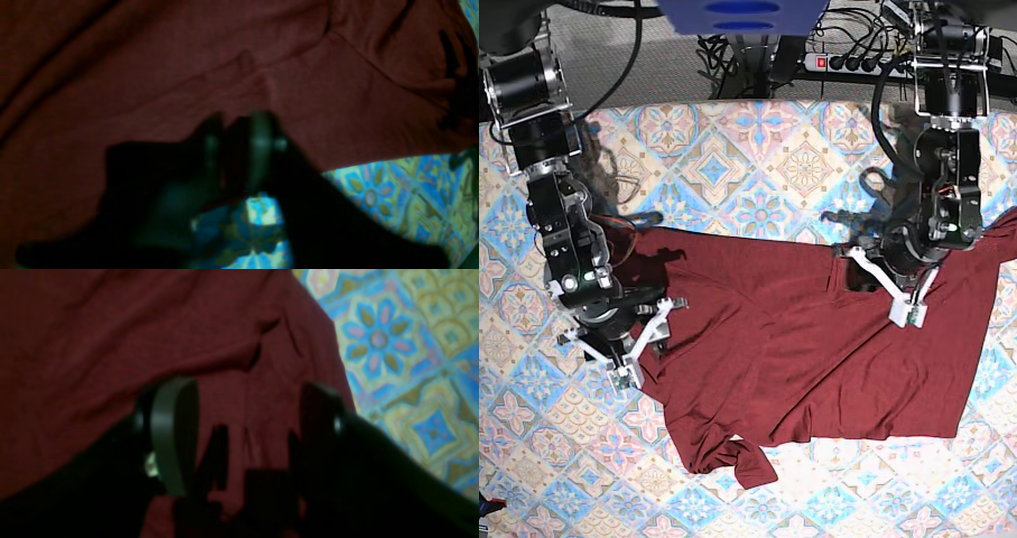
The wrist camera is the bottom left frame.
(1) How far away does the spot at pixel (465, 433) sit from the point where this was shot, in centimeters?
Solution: Roughly 22.1 cm
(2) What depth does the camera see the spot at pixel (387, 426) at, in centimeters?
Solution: Roughly 21.8 cm
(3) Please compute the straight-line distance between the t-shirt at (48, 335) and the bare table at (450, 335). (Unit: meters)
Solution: Roughly 0.327 m
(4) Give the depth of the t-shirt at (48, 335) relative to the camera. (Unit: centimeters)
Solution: Roughly 21.0 cm
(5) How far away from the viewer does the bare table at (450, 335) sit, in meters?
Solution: Roughly 0.237 m
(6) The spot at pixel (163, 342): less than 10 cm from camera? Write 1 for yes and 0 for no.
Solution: 0
